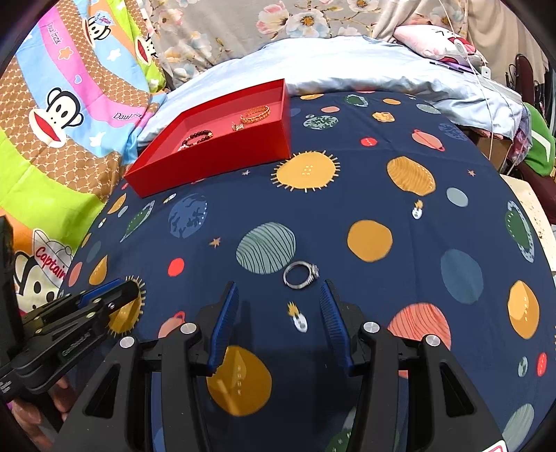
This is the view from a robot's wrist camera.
### Figure out the depth difference between the surface at [227, 90] and the closer surface at [252, 353]
I need it in m. Return JSON.
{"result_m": 0.329}

### What is the distance between the camera and the surface at [148, 293]? I need it in m. Return JSON.
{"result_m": 0.171}

### Given the surface at [427, 215] and the surface at [442, 274], return the one closer to the camera. Return JSON.
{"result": "surface at [442, 274]"}

### What's the depth of the surface at [424, 255] in this frame? I need it in m. Return JSON.
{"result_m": 0.129}

